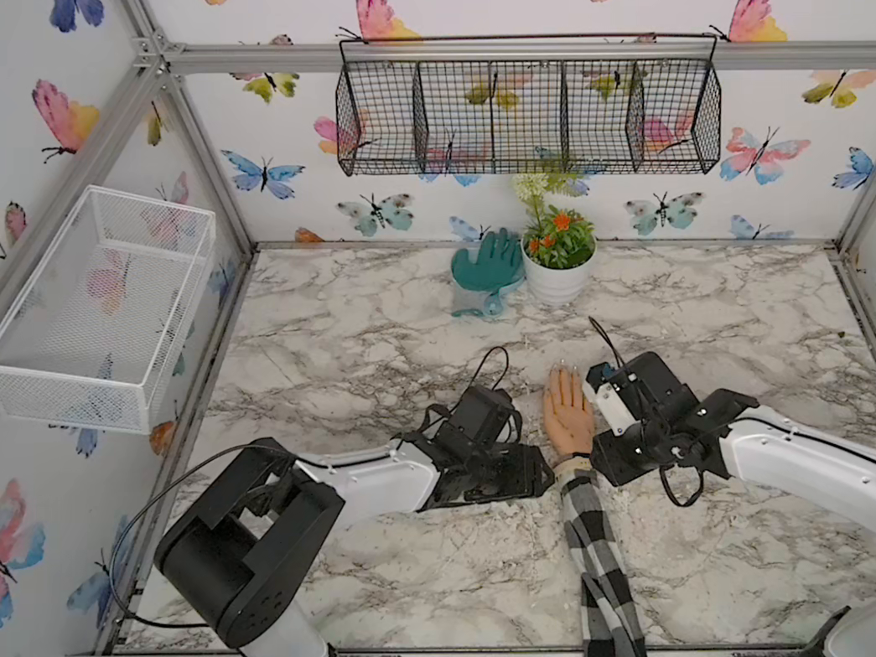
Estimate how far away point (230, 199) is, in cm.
117.3
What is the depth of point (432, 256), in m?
1.222
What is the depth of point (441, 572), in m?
0.849
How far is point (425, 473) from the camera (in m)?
0.638
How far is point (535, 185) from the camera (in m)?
1.052
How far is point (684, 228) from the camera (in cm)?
125.6
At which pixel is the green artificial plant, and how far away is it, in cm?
(560, 239), 100.1 cm
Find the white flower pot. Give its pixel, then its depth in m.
(552, 287), 1.098 m
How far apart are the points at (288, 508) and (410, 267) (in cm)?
73.1
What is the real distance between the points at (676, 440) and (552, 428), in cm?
30.9
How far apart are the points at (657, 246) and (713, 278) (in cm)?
12.9
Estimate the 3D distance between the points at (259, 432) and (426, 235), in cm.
49.4
